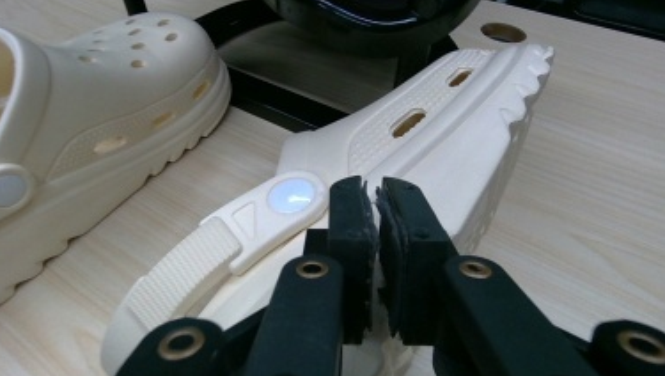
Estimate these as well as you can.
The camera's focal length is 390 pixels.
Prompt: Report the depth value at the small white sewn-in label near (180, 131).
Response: No small white sewn-in label in view, so I can't say.

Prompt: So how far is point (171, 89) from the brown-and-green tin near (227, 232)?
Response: I don't see the brown-and-green tin anywhere in the frame.

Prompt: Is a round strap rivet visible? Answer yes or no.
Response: Yes

